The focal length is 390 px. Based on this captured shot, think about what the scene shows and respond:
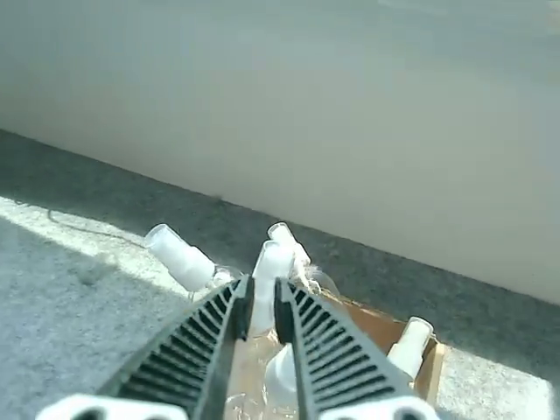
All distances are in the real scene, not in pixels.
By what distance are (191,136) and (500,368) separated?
0.38 meters

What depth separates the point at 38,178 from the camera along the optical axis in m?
0.48

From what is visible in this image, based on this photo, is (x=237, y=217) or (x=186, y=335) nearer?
(x=186, y=335)

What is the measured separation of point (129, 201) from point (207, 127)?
12.7cm

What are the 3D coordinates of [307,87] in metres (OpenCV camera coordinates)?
(0.017, -0.118, 0.379)

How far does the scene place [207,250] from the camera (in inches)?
15.97

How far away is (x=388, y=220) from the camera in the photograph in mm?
419

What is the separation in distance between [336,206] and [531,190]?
18.3 cm

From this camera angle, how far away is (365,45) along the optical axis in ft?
1.12

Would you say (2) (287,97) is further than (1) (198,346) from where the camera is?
Yes

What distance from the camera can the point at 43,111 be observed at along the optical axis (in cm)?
52.3

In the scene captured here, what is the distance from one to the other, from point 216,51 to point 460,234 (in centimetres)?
30.5

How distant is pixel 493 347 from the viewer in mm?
343

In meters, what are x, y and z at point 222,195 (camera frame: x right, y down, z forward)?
(-0.082, -0.018, 0.484)

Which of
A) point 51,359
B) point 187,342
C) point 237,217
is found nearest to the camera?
point 187,342

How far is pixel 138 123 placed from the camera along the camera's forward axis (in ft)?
1.56

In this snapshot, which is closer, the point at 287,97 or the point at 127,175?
the point at 287,97

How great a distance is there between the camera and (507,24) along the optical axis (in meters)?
0.29

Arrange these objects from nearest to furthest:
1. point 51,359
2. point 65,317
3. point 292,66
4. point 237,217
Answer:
point 51,359
point 65,317
point 292,66
point 237,217

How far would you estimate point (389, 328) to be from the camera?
11.89 inches

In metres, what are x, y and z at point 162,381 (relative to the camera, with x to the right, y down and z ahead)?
(-0.026, 0.035, 0.081)

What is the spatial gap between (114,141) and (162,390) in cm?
48.4

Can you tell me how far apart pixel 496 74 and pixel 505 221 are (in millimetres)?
138
